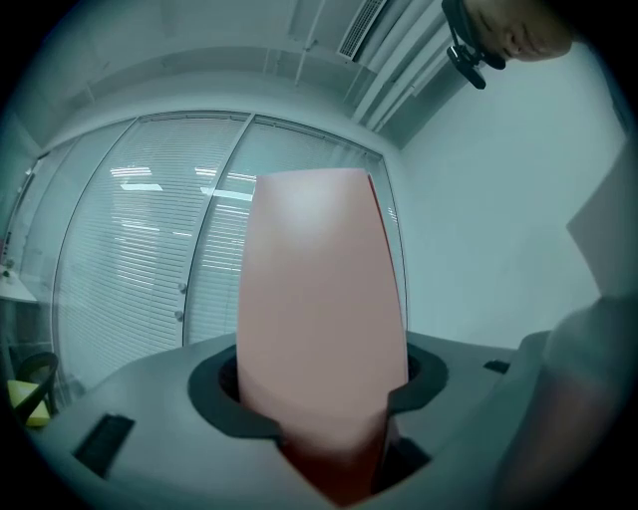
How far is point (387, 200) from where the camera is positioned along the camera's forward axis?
0.962m

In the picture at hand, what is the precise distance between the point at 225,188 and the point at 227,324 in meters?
0.611

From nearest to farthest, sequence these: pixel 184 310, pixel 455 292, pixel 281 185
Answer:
pixel 281 185, pixel 184 310, pixel 455 292

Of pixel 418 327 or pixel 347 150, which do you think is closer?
pixel 418 327

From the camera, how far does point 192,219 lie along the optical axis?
0.528 m

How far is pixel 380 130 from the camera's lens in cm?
124.9

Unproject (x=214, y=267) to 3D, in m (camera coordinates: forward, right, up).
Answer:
(0.530, -0.418, -0.048)

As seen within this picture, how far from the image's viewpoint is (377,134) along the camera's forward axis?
3.911 feet

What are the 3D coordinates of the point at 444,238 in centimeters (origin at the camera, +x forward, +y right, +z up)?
(82.6, 82.7, 11.3)

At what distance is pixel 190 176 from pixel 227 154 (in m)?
0.227

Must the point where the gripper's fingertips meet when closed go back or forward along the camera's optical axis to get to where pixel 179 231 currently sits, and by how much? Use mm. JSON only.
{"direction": "forward", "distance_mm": 387}

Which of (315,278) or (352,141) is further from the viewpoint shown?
(352,141)

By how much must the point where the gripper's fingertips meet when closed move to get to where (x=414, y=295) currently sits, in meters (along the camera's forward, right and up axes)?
(0.681, 0.554, -0.184)

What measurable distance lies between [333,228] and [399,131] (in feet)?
6.596

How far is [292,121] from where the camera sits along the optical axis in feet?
2.867

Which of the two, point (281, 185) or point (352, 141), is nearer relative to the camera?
point (281, 185)

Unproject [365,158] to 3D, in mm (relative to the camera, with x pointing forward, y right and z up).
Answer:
(1040, 363, 765)

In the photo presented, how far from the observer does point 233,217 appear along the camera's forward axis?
60.6 centimetres

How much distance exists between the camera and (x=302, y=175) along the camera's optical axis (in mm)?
89

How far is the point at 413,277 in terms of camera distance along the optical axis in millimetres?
822

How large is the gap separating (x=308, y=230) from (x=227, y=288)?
59.2cm

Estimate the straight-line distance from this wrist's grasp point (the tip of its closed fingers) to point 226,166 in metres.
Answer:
0.903

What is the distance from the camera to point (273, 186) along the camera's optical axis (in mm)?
87

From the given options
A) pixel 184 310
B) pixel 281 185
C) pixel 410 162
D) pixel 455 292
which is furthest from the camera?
pixel 410 162

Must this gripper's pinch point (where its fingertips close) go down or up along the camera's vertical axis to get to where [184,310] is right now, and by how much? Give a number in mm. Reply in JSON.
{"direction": "down", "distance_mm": 153}

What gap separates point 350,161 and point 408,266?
32.18 inches

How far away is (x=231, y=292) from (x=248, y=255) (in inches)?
22.46
